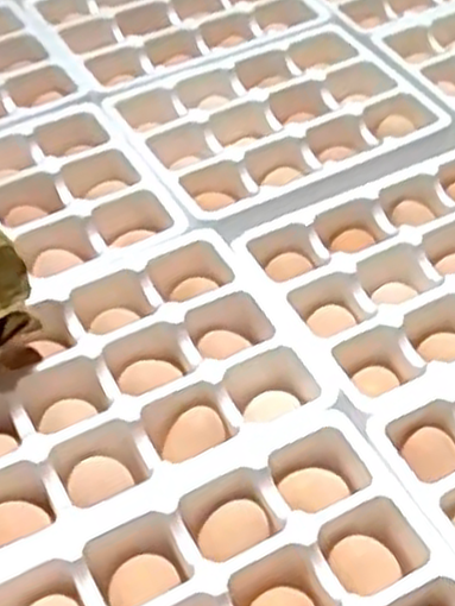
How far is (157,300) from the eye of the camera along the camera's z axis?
0.637 m

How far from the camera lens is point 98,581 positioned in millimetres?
494

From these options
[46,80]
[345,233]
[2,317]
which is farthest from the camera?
[46,80]

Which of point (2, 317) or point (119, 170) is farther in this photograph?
point (119, 170)

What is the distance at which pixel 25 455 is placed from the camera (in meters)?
0.535

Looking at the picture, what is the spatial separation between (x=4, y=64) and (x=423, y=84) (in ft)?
1.216

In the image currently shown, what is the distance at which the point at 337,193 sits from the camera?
685 mm

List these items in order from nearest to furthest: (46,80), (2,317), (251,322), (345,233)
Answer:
1. (2,317)
2. (251,322)
3. (345,233)
4. (46,80)

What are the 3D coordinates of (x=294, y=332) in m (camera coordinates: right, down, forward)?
(0.046, 0.020, 0.591)

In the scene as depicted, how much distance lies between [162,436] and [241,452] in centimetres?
6.7

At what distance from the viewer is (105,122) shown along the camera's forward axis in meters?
0.761

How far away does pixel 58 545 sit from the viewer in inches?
19.31

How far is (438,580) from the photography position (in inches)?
18.24

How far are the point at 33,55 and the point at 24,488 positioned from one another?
17.22 inches

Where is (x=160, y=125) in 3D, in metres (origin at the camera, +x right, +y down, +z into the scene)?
(-0.054, -0.149, 0.762)

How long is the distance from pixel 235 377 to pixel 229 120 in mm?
270

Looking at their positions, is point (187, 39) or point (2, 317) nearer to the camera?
point (2, 317)

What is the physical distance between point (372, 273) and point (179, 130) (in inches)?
8.75

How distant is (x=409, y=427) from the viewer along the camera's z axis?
54.5cm

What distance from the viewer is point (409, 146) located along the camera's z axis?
0.717 meters

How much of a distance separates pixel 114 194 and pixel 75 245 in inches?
2.13

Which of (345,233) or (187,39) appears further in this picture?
(187,39)

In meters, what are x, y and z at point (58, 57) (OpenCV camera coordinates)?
(-0.147, -0.217, 0.818)
